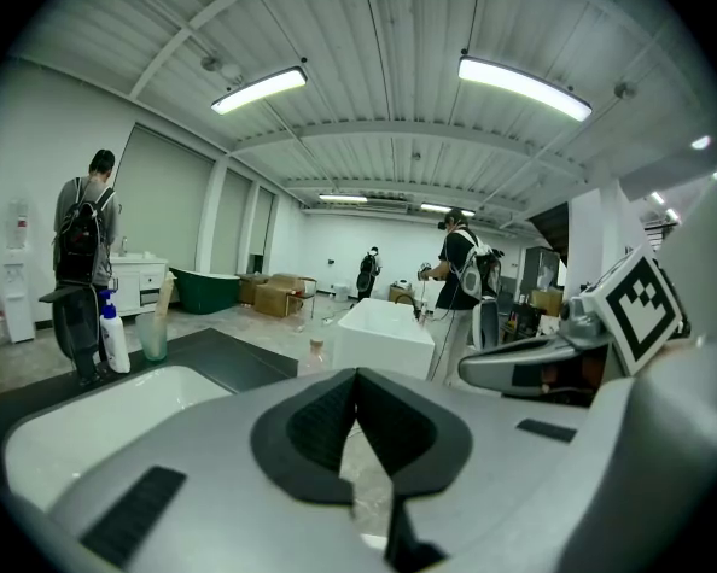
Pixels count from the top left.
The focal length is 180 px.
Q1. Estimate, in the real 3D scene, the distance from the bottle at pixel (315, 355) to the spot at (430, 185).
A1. about 3.76 m

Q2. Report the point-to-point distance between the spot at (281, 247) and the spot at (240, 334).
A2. about 3.09 m

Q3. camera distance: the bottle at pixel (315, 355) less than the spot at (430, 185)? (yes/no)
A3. yes

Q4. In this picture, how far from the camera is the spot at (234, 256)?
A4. about 3.23 m

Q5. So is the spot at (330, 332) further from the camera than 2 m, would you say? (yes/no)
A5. yes

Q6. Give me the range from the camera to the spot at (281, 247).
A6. about 4.45 m

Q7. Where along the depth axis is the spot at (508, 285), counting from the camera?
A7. about 3.90 m

